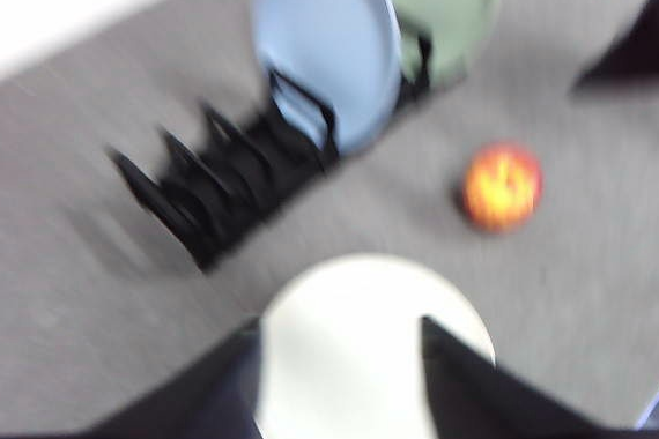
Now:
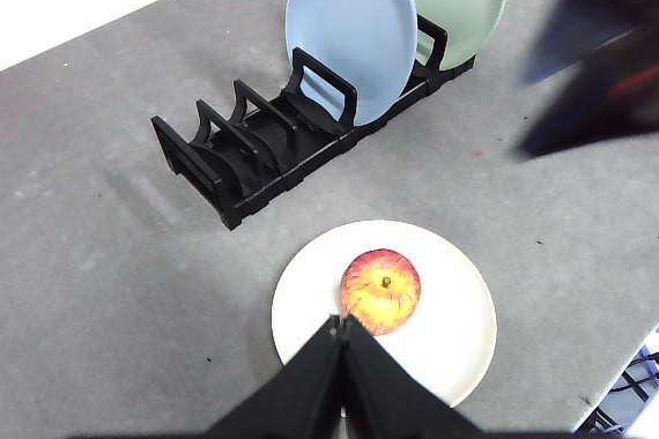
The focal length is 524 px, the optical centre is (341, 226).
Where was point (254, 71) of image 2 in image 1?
[229, 89]
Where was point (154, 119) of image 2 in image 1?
[119, 158]
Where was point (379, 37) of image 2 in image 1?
[361, 54]
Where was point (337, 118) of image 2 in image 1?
[319, 146]
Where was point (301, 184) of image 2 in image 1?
[280, 218]
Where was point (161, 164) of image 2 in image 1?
[128, 200]
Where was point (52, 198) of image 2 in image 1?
[11, 244]
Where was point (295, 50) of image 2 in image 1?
[269, 67]
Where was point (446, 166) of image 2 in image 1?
[440, 192]
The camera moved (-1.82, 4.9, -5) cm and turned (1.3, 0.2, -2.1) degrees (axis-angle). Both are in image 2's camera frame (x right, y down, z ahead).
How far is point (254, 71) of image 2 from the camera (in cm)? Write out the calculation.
In image 1: (229, 89)
Lens distortion: small
With the camera's turn undone = (229, 89) rotated by (-1.3, -0.2, 2.1) degrees = (233, 98)
Shift in y = 98 − 71 = 27 px
Pixels from centre = 98 − 226 = -128 px
Depth = (focal length × move down − pixels from centre × move ahead) ÷ shift = (524 × 4.9 − (-128) × (-5)) ÷ 27 = (2567.6 − 640) ÷ 27 = 1927.6 ÷ 27 = 71.4 cm
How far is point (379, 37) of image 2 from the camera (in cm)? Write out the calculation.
In image 1: (361, 54)
Lens distortion: small
With the camera's turn undone = (361, 54) rotated by (-1.3, -0.2, 2.1) degrees = (365, 68)
Shift in y = 68 − 37 = 31 px
Pixels from centre = 68 − 226 = -158 px
Depth = (focal length × move down − pixels from centre × move ahead) ÷ shift = (524 × 4.9 − (-158) × (-5)) ÷ 31 = (2567.6 − 790) ÷ 31 = 1777.6 ÷ 31 = 57.3 cm
